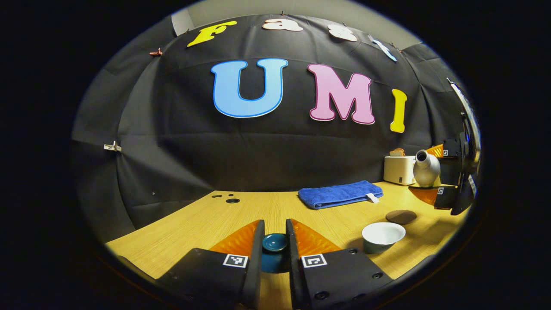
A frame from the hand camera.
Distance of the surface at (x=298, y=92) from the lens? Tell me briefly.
The camera is 514 mm from the surface at (x=298, y=92).
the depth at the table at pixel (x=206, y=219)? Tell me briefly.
Somewhere near 312 mm.
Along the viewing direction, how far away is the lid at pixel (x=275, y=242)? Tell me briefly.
Roughly 102 mm.
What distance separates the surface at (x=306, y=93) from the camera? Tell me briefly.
Estimated at 517 mm.
